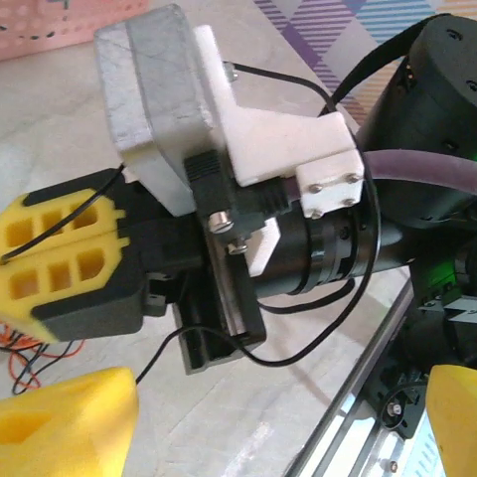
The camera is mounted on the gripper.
Input: Along the line the hand is pointing, how far ahead of the fingertips does the pink basket near 4,29 lie? Reply in plain English.
Output: Estimated 0.287 m.
Input: If the end effector should aim straight at the pink basket near 4,29, what in-plane move is needed? Reply in plain English.
Output: Move 0.221 m left and 0.088 m up.
